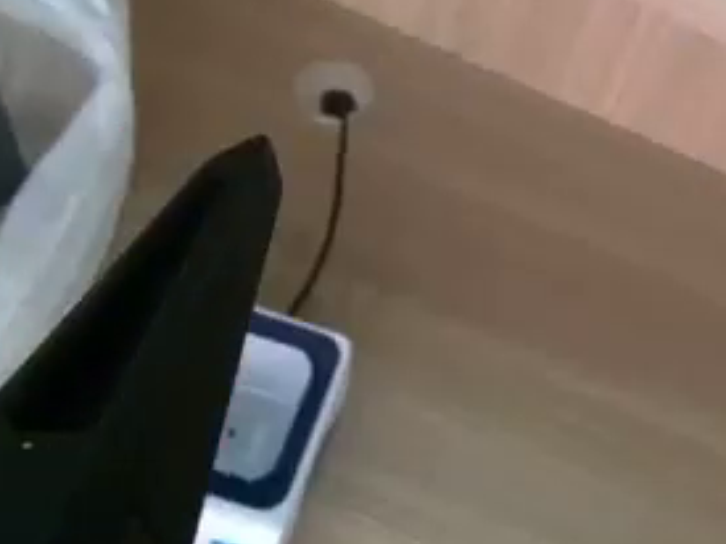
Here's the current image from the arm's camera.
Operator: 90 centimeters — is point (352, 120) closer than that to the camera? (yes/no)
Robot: Yes
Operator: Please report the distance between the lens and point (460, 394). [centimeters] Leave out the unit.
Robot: 50.6
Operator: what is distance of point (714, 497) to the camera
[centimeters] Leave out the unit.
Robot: 49.5
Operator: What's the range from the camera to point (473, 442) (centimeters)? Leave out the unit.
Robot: 49.5
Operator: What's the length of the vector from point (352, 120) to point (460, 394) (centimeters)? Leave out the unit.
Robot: 19.8
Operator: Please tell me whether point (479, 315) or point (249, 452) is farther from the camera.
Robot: point (479, 315)
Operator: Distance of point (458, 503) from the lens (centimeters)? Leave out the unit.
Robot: 48.0
